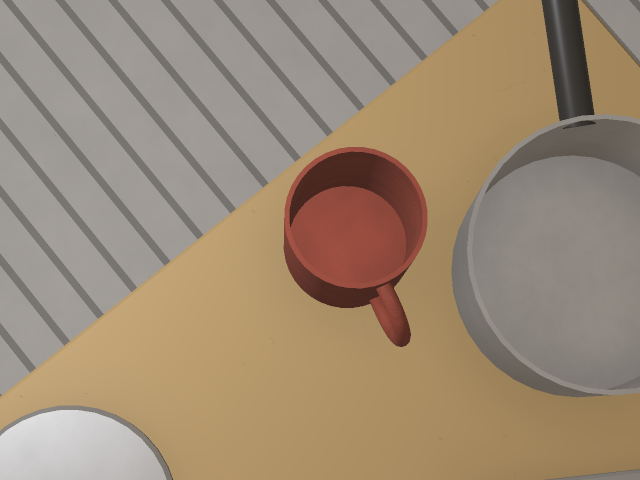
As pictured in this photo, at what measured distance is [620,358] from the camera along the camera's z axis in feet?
2.929

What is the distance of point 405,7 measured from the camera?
1.577 metres

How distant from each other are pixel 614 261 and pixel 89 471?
37.0 cm

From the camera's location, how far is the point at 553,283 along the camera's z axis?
89.9 centimetres

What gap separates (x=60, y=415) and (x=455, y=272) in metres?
0.270

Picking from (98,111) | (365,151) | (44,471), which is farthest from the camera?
(98,111)

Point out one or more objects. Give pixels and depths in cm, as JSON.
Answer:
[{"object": "mug", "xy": [355, 232], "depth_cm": 90.1}]

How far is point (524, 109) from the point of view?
92.1cm

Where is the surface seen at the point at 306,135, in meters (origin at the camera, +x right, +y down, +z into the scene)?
(-0.015, -0.119, 1.549)

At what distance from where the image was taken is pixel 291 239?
31.19 inches

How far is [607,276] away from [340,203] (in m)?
0.184

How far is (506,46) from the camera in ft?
3.044

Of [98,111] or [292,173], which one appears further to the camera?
[98,111]

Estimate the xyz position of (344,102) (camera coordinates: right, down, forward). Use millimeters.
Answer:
(28, -158, 1557)

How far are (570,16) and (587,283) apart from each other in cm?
18.4

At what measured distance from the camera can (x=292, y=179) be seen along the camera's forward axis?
0.909 metres

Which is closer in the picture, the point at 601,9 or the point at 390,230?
the point at 390,230

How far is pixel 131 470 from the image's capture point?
86.2cm
